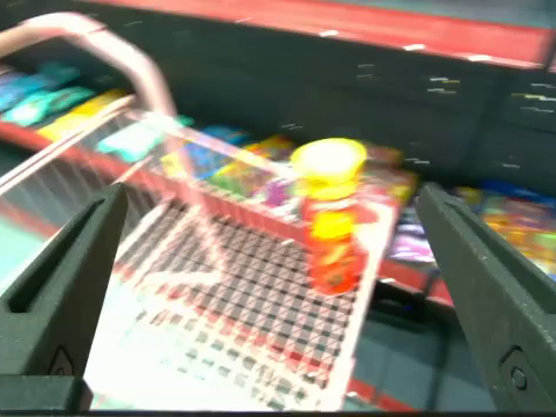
**Can you tell how far point <60, 109> is from the camera? Reply in plain English.**
Looks like 111.8 centimetres.

**Work out how far point <440, 153> is from the camera's viewpoint. Reply in plain English.**
It's roughly 87.5 centimetres from the lens.

**Need depth of point <187, 82> from the camera. Reply in plain English.**
The depth is 102.0 centimetres.

**What distance is there between point <187, 82> and point <475, 48>? Reply in plain English.**
Around 75.4 centimetres, point to point.

